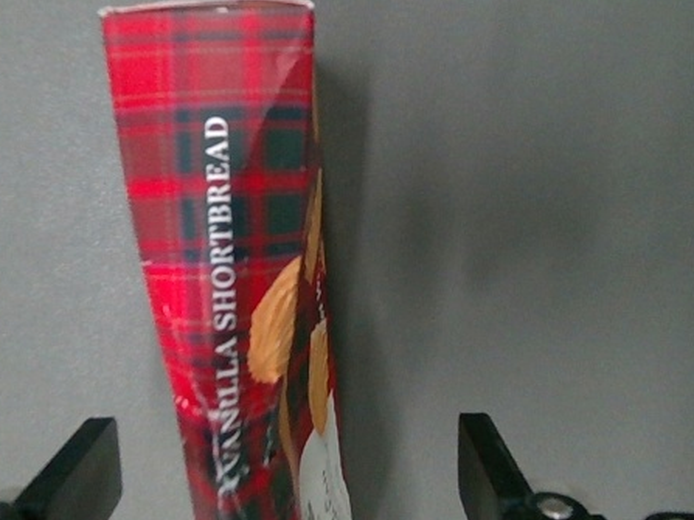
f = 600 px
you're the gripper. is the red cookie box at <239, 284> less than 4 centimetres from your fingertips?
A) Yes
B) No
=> B
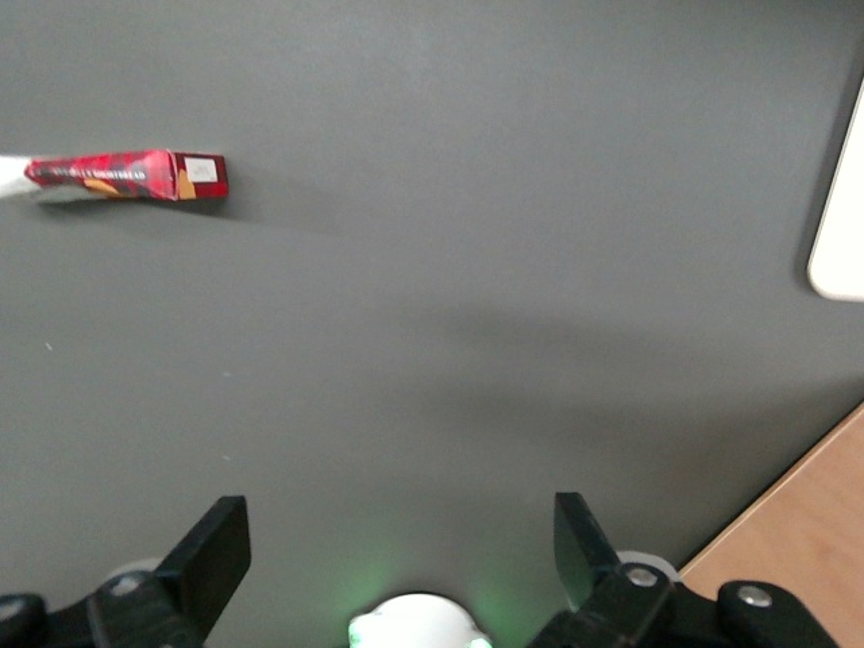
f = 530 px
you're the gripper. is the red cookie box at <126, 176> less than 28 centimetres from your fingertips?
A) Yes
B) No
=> B
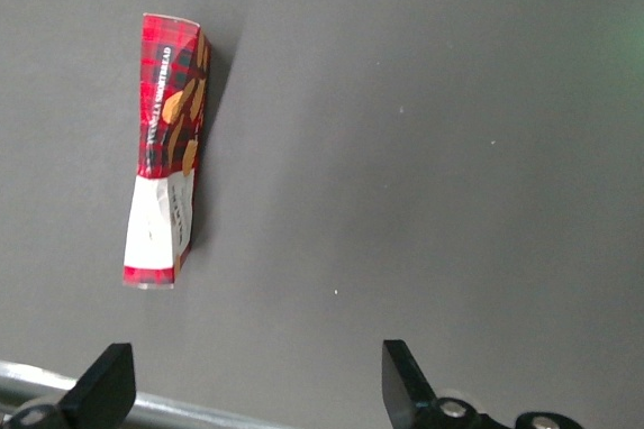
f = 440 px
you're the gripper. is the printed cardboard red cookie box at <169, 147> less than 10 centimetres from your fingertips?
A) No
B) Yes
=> A
